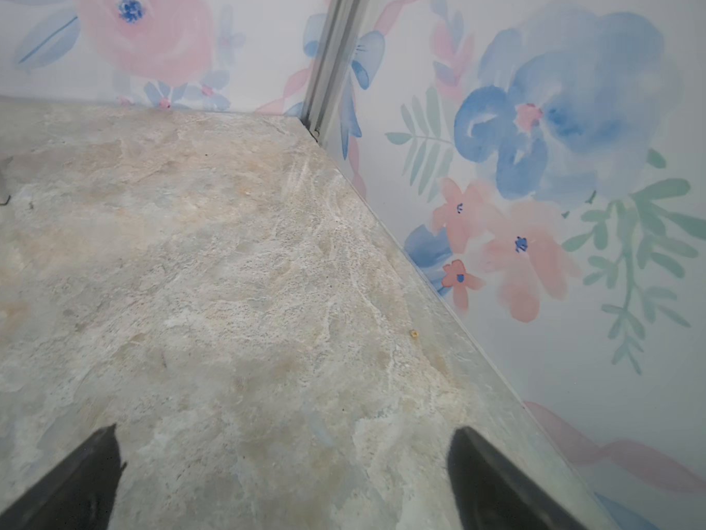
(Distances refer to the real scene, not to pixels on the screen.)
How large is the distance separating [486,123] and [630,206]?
0.417 ft

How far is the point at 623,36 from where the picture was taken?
0.873 feet

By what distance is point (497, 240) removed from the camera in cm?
35.5

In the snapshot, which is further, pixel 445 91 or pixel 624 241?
pixel 445 91

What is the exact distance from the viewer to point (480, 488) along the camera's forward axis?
90 millimetres

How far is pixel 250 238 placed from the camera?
29.1 cm

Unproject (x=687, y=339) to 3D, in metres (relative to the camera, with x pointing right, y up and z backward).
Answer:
(0.205, -0.042, -0.268)

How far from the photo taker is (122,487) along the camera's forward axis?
7.5 cm

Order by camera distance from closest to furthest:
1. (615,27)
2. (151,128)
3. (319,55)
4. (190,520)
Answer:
(190,520), (615,27), (151,128), (319,55)

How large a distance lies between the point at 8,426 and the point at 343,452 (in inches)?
6.92

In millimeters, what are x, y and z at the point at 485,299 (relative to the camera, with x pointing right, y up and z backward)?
(123, -30, -373)

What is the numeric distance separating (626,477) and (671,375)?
83mm

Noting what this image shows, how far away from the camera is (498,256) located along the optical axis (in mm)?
358

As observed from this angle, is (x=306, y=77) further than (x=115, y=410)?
Yes

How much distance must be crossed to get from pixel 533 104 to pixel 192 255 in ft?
0.986

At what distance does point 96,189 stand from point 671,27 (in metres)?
0.416

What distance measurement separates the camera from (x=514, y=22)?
315 mm

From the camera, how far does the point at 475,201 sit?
1.201 ft

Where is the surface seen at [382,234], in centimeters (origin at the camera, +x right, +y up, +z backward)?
(2.5, 3.0, -36.8)

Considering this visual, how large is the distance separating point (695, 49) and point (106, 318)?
1.273 feet

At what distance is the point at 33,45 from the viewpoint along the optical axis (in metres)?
0.296

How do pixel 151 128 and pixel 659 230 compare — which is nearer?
pixel 659 230

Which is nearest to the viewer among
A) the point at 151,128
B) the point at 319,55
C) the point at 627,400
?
the point at 627,400
